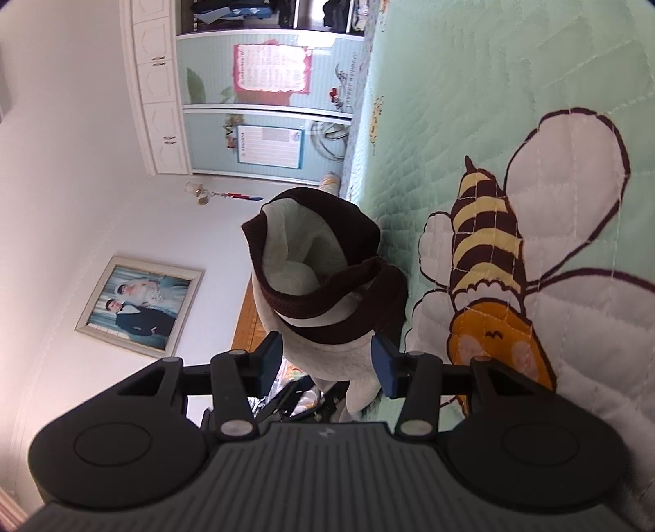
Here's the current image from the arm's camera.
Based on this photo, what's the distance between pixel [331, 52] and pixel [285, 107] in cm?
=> 65
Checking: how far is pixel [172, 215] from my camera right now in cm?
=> 255
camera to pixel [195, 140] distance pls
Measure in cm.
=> 267
